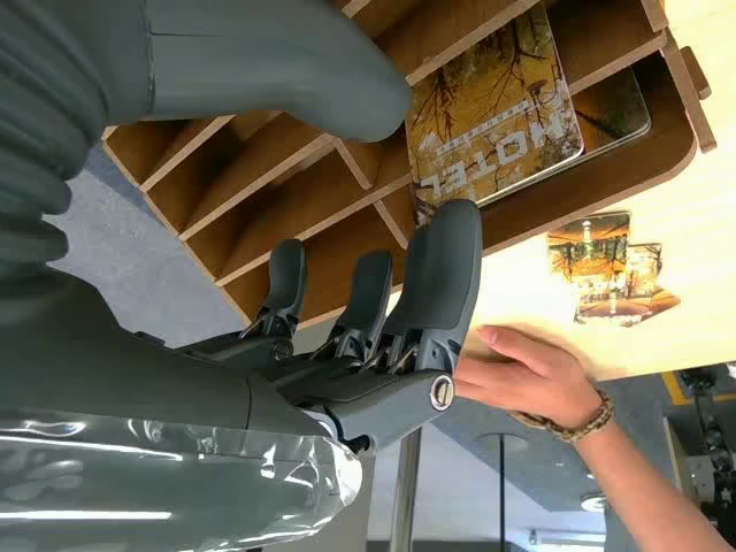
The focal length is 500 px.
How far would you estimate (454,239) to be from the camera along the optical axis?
134 millimetres

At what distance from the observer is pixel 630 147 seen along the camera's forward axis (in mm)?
134

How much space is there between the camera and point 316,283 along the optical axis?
0.215 metres

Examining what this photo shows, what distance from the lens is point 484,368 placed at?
16.84 inches

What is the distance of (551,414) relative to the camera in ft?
1.395

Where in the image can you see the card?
[498,114]

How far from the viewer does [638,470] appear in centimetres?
41.5

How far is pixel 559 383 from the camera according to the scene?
410 mm
